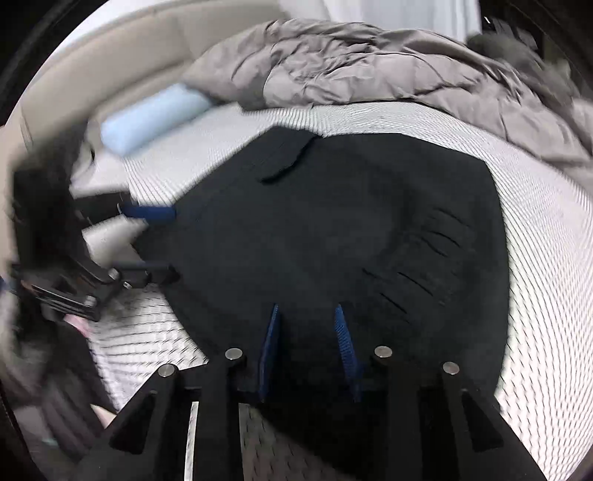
Question: Relative to the camera, is point (381, 201) farther off than point (368, 99)? Write 1 for yes and 0 for no.
Answer: 0

Question: Estimate depth: the pale blue pillow seen at (152, 118). Answer in cm.
Answer: 49.2 cm

Question: Camera distance of point (294, 303), in cm?
Answer: 13.6 cm

Question: Which is more close to camera, point (383, 316) or point (264, 68)?
Answer: Point (383, 316)

Question: Range to point (356, 70), in cm?
Answer: 40.2 cm

Question: Depth to point (328, 266), please. Answer in cm.
Answer: 14.6 cm

